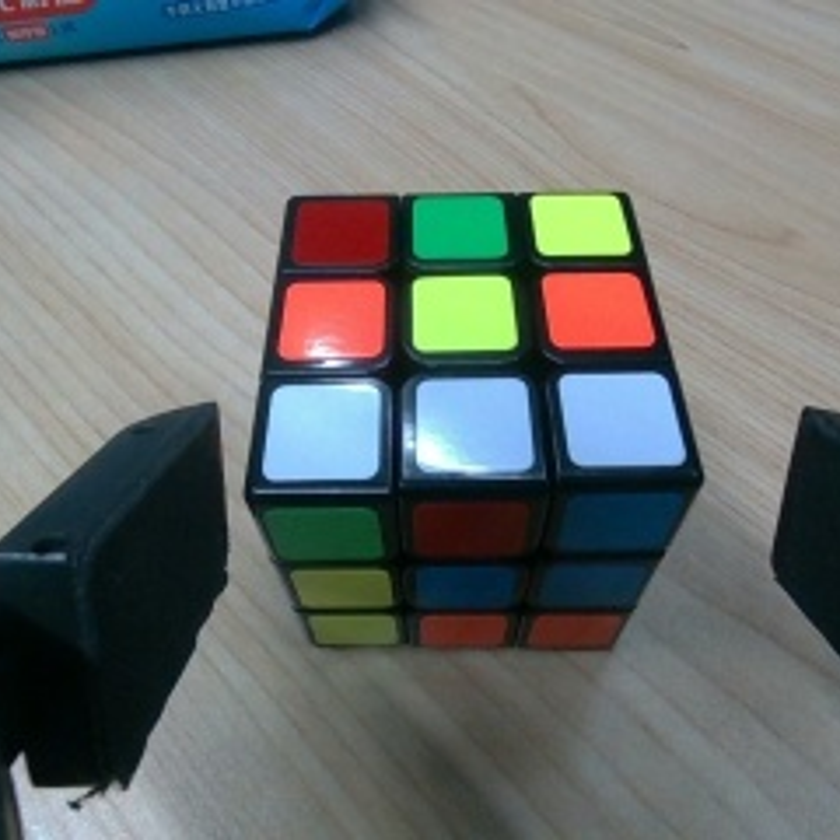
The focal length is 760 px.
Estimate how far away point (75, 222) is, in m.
0.203
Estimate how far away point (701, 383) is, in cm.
17.0
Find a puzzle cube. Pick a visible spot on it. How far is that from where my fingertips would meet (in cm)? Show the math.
Where the fingertips would meet: at (486, 463), depth ≈ 11.2 cm
Puzzle cube: at (474, 463), depth ≈ 7.9 cm
Ahead = object depth − fingertip depth = 7.9 − 11.2 = -3.3 cm
Right of the fingertips ≈ -0.4 cm
Down from the fingertips ≈ -0.2 cm
Distance = √(ahead² + right² + down²) = √((-3.3)² + (-0.4)² + (-0.2)²) = 3.3 cm
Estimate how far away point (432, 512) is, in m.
0.081
